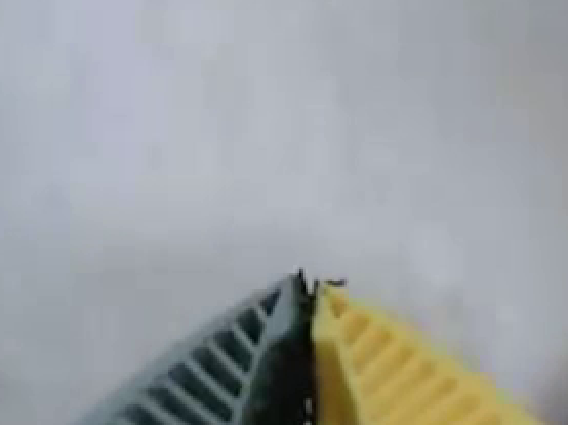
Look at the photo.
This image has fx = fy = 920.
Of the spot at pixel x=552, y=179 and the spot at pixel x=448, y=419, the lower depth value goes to the spot at pixel x=448, y=419.
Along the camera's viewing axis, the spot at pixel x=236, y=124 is 17cm out.
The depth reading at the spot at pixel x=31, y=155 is 18cm.
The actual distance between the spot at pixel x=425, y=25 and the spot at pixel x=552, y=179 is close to 4cm.
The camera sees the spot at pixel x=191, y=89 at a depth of 17cm.
